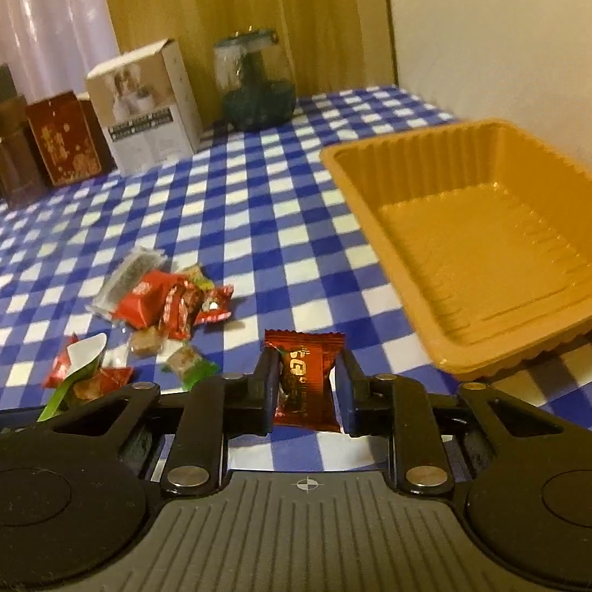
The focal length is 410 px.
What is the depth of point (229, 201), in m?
0.47
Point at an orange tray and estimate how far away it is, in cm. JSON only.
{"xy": [505, 249], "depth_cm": 31.8}
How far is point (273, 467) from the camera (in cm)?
20.9
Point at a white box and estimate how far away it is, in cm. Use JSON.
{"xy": [139, 92], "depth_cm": 53.9}
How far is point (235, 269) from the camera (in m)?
0.36
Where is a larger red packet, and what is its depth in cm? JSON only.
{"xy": [306, 404], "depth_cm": 13.0}
